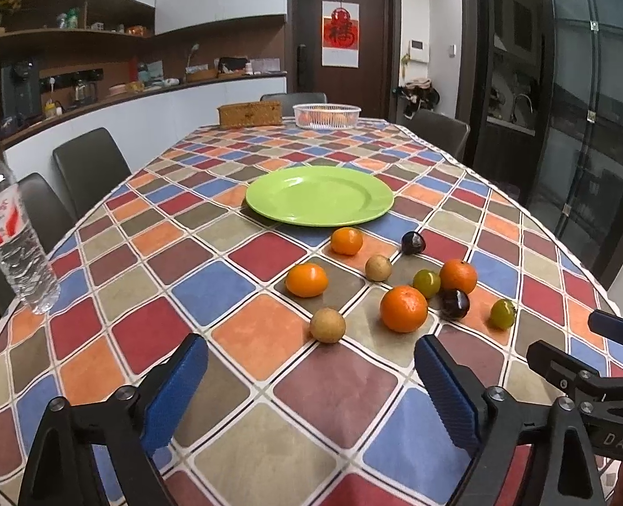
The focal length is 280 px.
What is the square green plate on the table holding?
The plate is round, and it's empty.
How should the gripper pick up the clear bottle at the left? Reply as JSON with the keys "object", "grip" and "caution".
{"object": "clear bottle", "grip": "close gently around the middle of the body", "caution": "avoid squeezing hard, as the thin sides may buckle"}
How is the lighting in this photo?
The room is lit evenly enough that the table and the fruit on it are clear to see.
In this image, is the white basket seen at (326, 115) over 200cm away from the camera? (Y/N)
N.
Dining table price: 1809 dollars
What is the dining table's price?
1809 dollars
